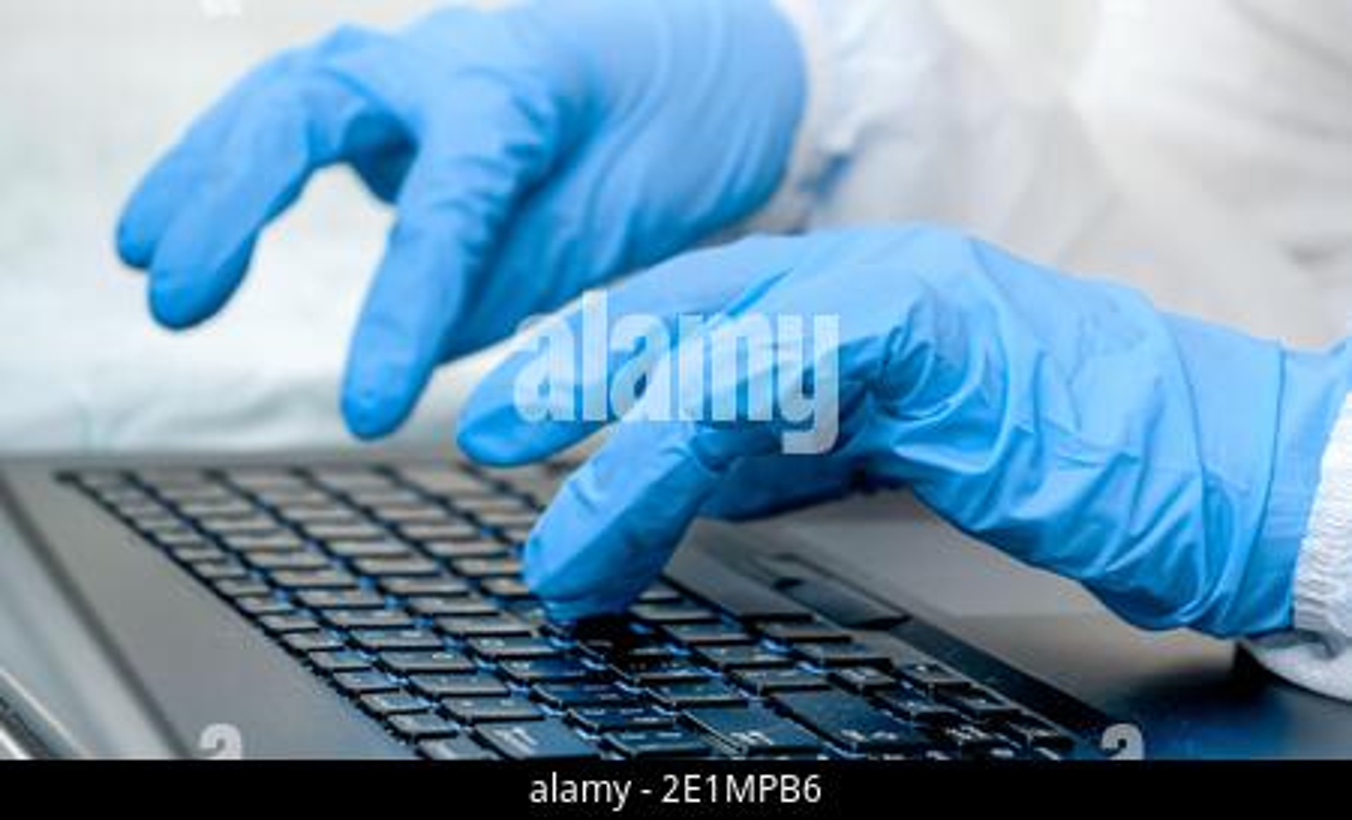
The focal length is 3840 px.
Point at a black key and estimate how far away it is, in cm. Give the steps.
Location: (851, 722)
Endpoints: (776, 695), (923, 746)
Apparent size = √((923 − 776)² + (746 − 695)²) = 156 px
Physical size ≈ 3.2 cm
Depth = focal length × physical size / apparent size = 3840 × 3.2 / 156 = 78.8 cm
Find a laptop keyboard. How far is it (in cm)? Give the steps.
Location: (509, 665)
Endpoints: (67, 476), (1059, 755)
Apparent size = √((1059 − 67)² + (755 − 476)²) = 1030 px
Physical size ≈ 22.3 cm
Depth = focal length × physical size / apparent size = 3840 × 22.3 / 1030 = 83.1 cm
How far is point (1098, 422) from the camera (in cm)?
82.1
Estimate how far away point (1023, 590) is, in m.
0.910
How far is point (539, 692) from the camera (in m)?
0.790
